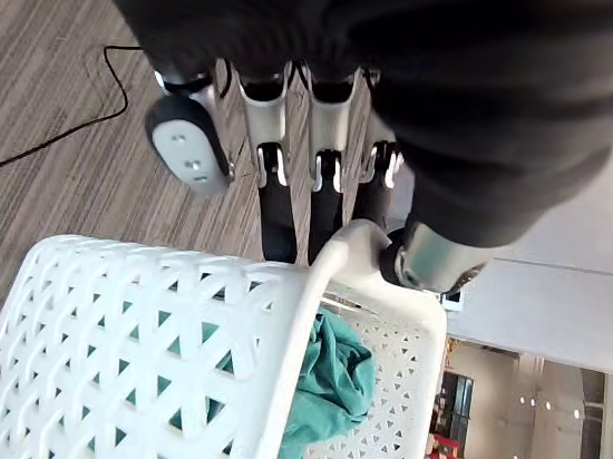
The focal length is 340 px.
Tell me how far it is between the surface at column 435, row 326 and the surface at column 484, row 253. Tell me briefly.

roughly 8.3 in

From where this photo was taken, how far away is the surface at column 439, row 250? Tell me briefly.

It's roughly 3.1 in from the lens.

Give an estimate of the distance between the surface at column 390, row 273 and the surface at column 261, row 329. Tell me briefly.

1.7 in

